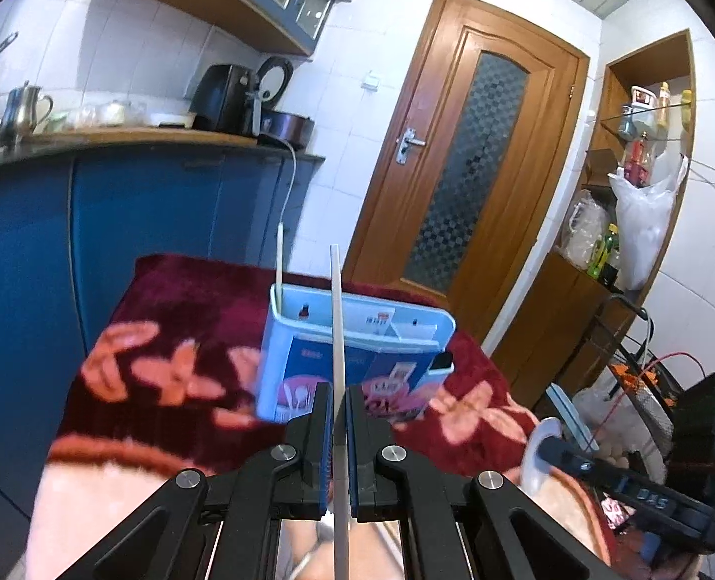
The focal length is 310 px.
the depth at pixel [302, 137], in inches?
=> Somewhere near 49.5in.
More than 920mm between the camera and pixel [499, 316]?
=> Yes.
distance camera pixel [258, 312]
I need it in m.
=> 0.407m, roughly.
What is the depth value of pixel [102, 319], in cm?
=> Depth: 48.5cm.
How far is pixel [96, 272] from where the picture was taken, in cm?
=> Looks like 43.6cm.
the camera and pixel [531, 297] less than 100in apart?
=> Yes.
